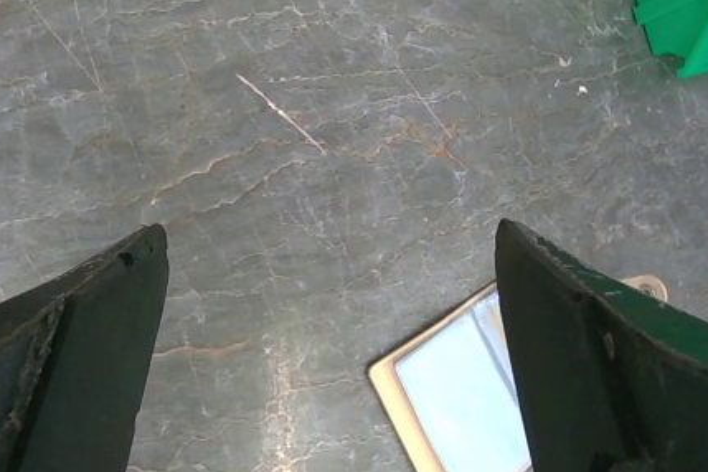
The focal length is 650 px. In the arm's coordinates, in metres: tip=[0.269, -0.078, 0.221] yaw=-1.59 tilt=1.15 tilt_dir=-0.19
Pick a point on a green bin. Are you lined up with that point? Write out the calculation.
Green bin: at (703, 9)
Where the gripper would land if it went straight down: (187, 291)
Gap right in the picture ≈ 0.337 m
Gap up in the picture ≈ 0.198 m
Picture right, in the arm's axes = (cos(yaw), sin(yaw)) = (cos(-1.59), sin(-1.59)) = (-0.019, -1.000)
Picture up, in the arm's axes = (-sin(yaw), cos(yaw)) = (1.000, -0.019)
Move = gap right * picture right + gap up * picture up = 0.337 * (-0.019, -1.000) + 0.198 * (1.000, -0.019) = (0.192, -0.341) m
New position = tip + move = (0.269, -0.078) + (0.192, -0.341) = (0.461, -0.419) m
Length of the move = sqrt(0.192^2 + (-0.341)^2) = 0.391 m
Lined up (within 0.02 m)? 0.391 >= 0.02, so no
